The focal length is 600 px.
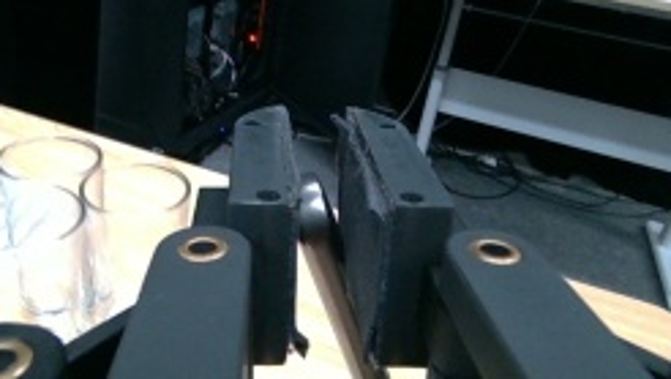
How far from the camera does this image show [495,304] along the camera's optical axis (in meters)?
0.066

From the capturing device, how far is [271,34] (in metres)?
2.037

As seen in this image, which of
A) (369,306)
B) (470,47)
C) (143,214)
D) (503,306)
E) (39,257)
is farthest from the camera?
(470,47)

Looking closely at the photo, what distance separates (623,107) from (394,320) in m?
1.980

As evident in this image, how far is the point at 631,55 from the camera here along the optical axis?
178.9 centimetres

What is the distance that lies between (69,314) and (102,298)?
31 millimetres

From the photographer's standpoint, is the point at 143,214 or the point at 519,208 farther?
the point at 519,208

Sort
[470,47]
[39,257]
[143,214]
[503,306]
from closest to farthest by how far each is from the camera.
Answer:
[503,306] < [39,257] < [143,214] < [470,47]

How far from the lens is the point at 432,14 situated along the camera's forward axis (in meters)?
1.924

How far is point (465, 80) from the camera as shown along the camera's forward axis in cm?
183.0

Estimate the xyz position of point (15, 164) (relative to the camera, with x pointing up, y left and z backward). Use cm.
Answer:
(1.4, 19.6, -34.2)

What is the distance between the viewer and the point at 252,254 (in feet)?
0.238

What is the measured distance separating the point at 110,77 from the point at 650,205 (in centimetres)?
178.1

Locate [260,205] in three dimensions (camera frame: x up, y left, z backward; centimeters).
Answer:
(-0.2, 1.0, -7.8)

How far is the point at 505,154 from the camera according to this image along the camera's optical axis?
217.7 cm

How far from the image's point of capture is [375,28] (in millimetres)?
1627

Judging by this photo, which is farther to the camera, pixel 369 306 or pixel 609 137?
pixel 609 137

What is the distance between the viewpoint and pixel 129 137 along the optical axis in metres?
1.712

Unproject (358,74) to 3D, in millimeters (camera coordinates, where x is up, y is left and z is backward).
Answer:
(335, -64, -1725)

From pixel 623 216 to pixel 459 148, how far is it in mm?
553

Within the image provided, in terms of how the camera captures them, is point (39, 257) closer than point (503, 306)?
No

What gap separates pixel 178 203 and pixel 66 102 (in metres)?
1.344

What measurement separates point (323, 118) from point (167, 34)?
588mm
